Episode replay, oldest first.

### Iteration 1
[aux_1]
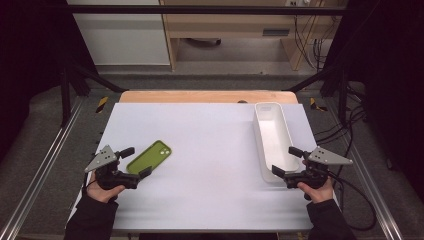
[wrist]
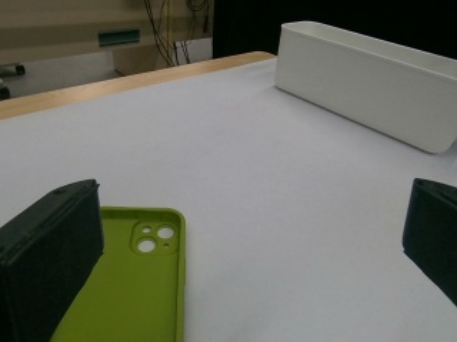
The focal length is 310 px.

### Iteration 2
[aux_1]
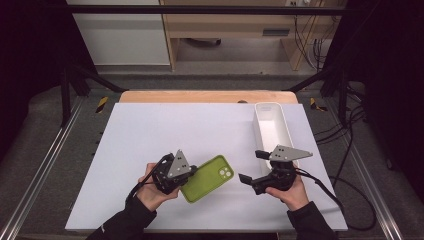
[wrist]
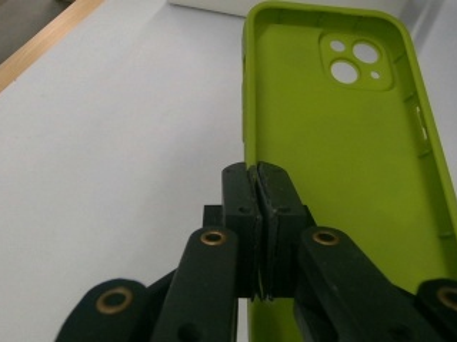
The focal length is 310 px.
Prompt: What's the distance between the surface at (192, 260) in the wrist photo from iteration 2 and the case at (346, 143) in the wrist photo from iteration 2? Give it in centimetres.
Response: 7.4 cm.

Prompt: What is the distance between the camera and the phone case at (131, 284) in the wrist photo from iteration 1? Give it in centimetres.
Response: 19.6 cm.

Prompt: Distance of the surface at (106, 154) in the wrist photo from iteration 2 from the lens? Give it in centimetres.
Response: 27.3 cm.

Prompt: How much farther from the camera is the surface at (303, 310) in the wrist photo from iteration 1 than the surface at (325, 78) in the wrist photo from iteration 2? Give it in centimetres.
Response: 7.2 cm.

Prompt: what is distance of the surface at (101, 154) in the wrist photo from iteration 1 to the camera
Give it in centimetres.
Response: 30.6 cm.

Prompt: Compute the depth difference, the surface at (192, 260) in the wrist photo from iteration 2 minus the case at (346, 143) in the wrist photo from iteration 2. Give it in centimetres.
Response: -4.8 cm.

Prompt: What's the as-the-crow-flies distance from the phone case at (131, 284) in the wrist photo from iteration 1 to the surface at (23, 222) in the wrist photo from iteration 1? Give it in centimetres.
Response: 15.0 cm.

